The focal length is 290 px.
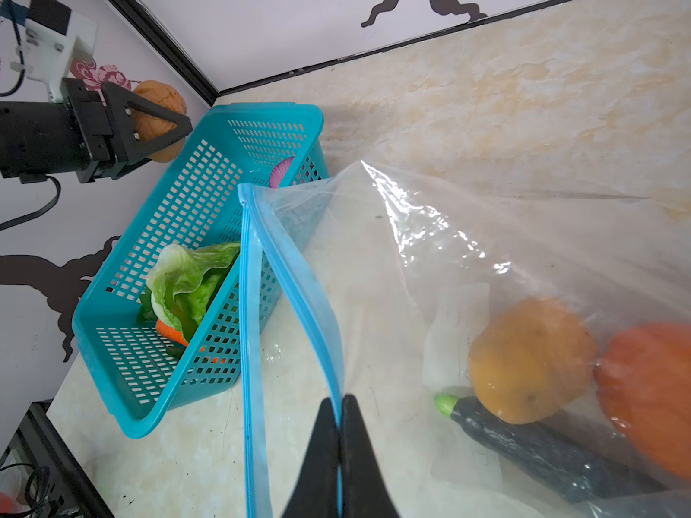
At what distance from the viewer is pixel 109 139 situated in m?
0.25

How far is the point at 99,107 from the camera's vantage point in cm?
23.8

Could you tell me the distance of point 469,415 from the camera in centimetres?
23.4

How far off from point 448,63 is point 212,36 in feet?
1.67

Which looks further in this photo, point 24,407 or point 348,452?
point 24,407

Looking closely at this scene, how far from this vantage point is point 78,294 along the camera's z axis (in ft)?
1.92

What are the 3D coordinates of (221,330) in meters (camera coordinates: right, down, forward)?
(-0.125, 0.066, 0.292)

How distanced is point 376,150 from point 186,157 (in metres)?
0.29

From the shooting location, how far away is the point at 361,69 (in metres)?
0.48

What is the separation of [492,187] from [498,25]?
24.4 centimetres

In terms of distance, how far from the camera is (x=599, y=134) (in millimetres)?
274

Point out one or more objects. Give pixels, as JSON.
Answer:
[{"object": "bag", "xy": [429, 250]}]

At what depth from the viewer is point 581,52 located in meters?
0.31

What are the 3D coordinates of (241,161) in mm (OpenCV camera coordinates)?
(-178, -157, 485)

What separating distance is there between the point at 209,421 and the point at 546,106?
1.655 ft

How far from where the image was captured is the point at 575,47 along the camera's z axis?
318mm

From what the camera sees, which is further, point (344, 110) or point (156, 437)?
point (344, 110)

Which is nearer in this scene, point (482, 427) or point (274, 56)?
point (482, 427)
